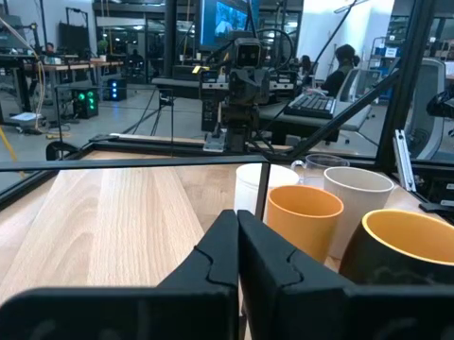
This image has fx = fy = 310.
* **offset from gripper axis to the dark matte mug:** Right 156 mm, then down 87 mm
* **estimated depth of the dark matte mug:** 233 mm
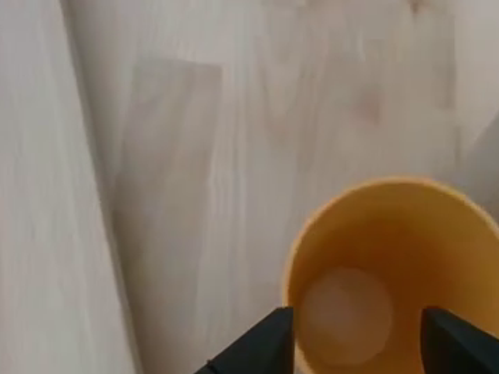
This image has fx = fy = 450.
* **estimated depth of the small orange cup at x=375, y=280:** 239 mm
